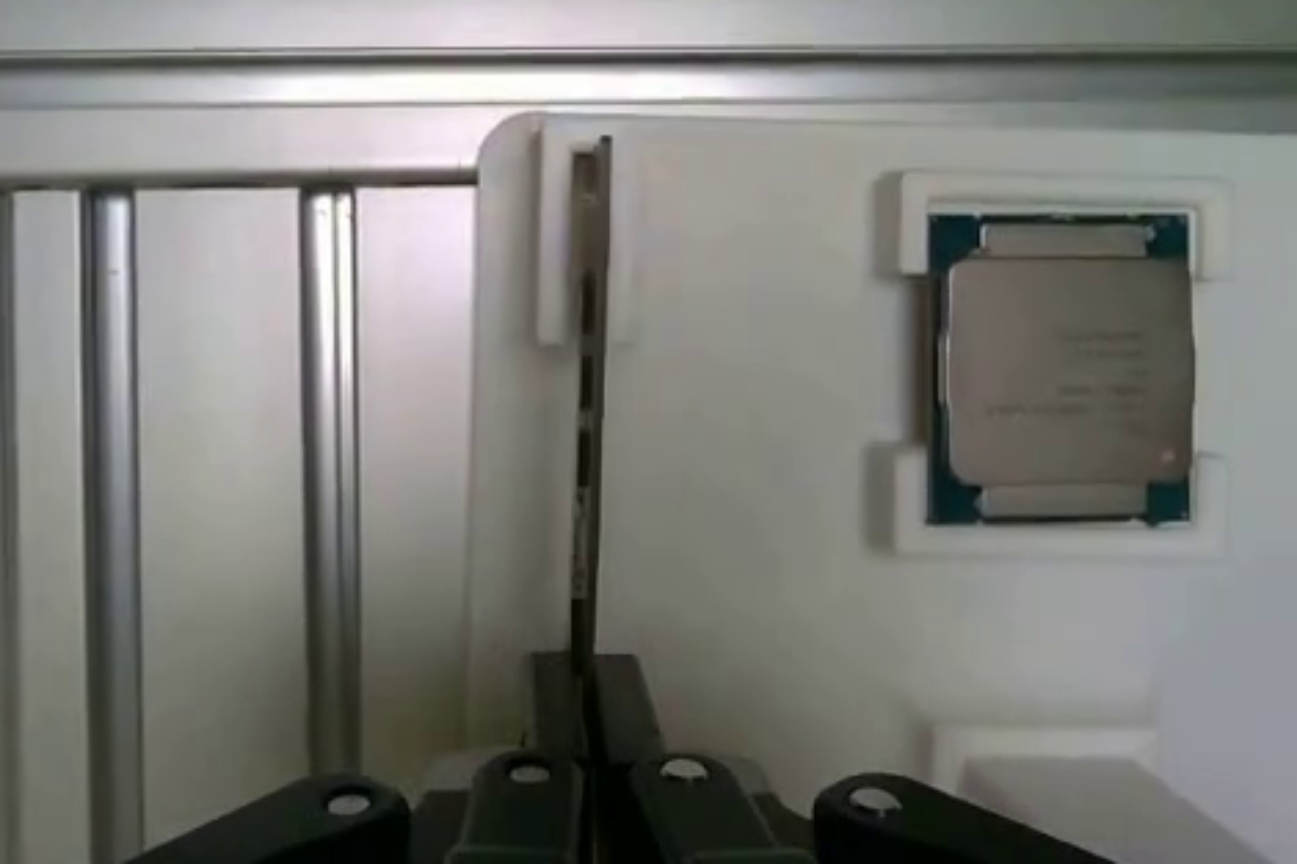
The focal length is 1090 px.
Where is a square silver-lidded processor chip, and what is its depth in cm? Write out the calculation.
Position in the image: (1066, 365)
Edges: (942, 371), (1193, 371)
Apparent span = 1193 - 942 = 251 px
Real span ≈ 4.2 cm
Depth = focal length * real span / apparent span = 1090 * 4.2 / 251 = 18.2 cm
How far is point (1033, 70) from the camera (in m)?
0.203
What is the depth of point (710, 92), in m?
0.200
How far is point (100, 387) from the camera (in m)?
0.197
